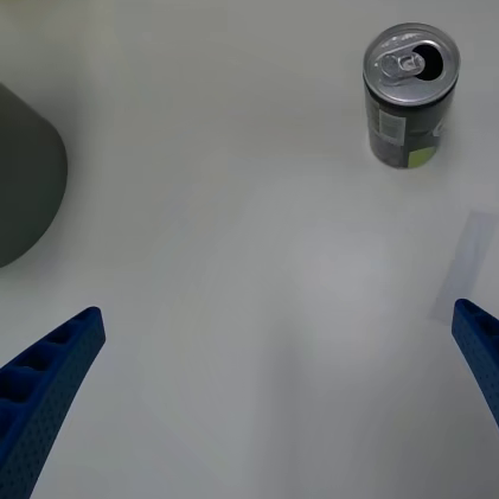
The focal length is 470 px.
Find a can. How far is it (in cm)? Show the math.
Position in the image: (409, 84)
Endpoints: (365, 84), (450, 105)
Size in the image = sqrt((450 - 365)^2 + (105 - 84)^2) = 88 px
True size: about 5.1 cm
Depth = focal length * true size / size in the image = 470 * 5.1 / 88 = 27.2 cm
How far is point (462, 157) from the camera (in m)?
0.33
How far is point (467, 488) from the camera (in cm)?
27.2
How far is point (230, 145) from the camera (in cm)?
37.5
